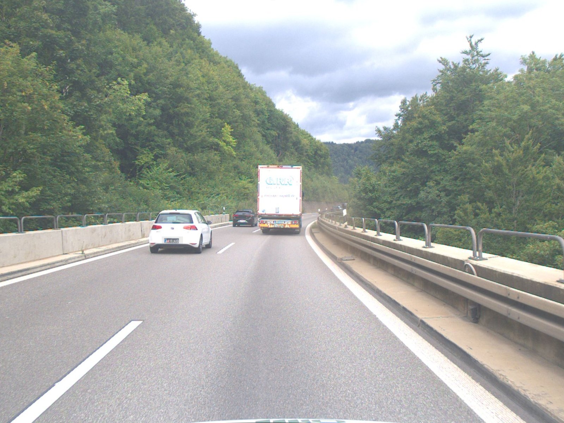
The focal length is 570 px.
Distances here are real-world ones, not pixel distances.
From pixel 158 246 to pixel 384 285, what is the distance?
909 centimetres

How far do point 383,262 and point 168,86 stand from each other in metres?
56.1

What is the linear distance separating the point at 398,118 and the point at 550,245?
2546 inches

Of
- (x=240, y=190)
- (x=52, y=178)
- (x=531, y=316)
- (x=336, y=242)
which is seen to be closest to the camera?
(x=531, y=316)

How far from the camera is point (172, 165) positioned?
65.9 m

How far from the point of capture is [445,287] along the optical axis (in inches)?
347

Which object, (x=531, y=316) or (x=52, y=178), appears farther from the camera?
(x=52, y=178)

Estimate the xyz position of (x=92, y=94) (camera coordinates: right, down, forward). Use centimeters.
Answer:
(-858, -505, 2554)

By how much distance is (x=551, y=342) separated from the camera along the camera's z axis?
5512 millimetres

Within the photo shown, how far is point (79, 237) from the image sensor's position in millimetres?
18114

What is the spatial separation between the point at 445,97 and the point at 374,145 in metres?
23.3

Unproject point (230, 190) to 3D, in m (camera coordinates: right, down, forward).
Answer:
(-6.97, -2.69, 76.18)

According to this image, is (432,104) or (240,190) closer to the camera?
(432,104)

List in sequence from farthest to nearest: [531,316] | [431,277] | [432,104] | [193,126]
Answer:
[193,126]
[432,104]
[431,277]
[531,316]

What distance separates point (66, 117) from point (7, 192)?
585 cm

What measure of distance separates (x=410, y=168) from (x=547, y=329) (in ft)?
171

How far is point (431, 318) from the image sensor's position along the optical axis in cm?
753

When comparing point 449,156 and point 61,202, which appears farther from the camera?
point 449,156

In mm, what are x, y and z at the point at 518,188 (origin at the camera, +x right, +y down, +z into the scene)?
(10478, -996, 25449)

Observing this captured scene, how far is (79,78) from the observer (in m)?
24.7

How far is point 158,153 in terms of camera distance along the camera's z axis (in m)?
65.1

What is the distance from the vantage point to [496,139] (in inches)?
1478

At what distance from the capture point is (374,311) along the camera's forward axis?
8.64 m
